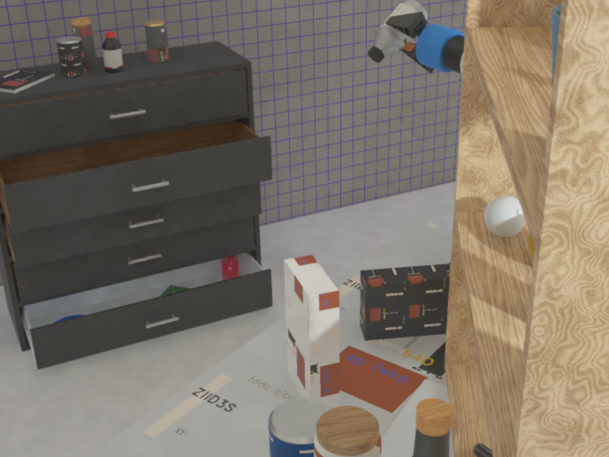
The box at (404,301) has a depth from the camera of one hundred twenty-one centimetres.
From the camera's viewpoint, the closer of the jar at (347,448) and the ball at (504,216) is the jar.
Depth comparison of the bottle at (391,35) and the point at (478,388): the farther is the bottle at (391,35).
